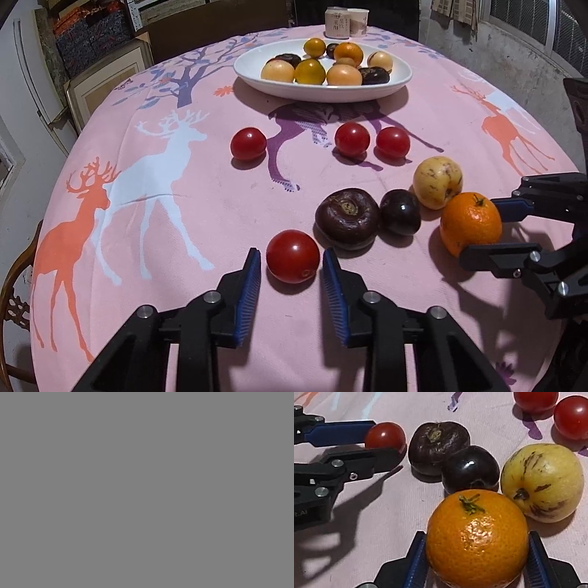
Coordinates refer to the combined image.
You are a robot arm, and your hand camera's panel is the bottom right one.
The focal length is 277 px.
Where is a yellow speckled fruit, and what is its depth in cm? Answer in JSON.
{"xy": [541, 483], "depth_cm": 11.8}
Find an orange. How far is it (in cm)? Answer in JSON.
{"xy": [478, 541], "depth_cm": 9.8}
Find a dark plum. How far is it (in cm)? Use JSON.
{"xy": [471, 468], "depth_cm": 14.9}
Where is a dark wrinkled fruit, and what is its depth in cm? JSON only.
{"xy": [439, 447], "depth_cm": 17.1}
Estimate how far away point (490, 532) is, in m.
0.101
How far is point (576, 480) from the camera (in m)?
0.120
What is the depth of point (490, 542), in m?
0.099
